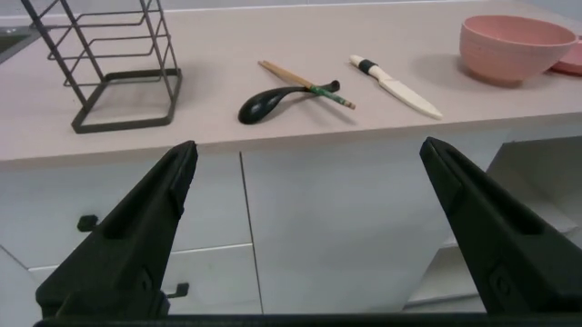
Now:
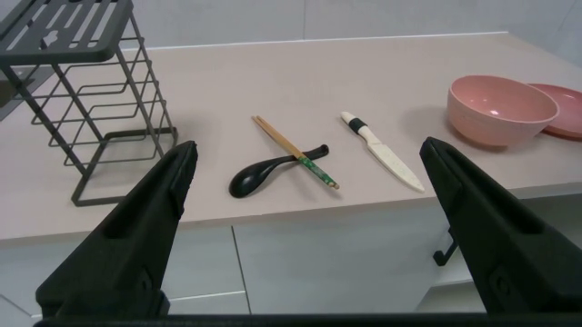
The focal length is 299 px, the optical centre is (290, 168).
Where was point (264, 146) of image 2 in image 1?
[272, 83]
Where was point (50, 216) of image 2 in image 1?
[50, 142]
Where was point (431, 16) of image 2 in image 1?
out of view
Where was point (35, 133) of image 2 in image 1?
[32, 77]
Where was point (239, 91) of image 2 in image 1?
[244, 43]
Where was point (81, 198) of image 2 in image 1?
[82, 124]
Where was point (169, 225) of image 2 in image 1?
on the gripper
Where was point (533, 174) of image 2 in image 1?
[551, 105]
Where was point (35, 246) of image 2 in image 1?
[33, 174]
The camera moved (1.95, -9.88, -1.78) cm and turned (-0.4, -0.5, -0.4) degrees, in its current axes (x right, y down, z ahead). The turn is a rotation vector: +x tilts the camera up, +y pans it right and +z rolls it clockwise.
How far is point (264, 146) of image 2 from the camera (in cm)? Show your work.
Match in image 1: (272, 83)
Lens distortion: small
With the camera's turn undone = (272, 83) rotated by (0.4, 0.5, 0.4) degrees = (275, 81)
Shift in y = 81 - 146 = -65 px
Pixels from centre = 81 - 168 = -87 px
Depth = (focal length * move down - pixels from centre * move ahead) / shift = (299 * (-9.88) - (-87) * (-1.78)) / (-65) = (-2954.12 - 154.86) / (-65) = -3108.98 / (-65) = 47.8 cm
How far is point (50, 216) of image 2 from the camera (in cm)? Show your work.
Match in image 1: (50, 142)
Lens distortion: small
With the camera's turn undone = (50, 142) rotated by (0.4, 0.5, 0.4) degrees = (54, 138)
Shift in y = 138 - 216 = -78 px
Pixels from centre = 138 - 168 = -30 px
Depth = (focal length * move down - pixels from centre * move ahead) / shift = (299 * (-9.88) - (-30) * (-1.78)) / (-78) = (-2954.12 - 53.4) / (-78) = -3007.52 / (-78) = 38.6 cm
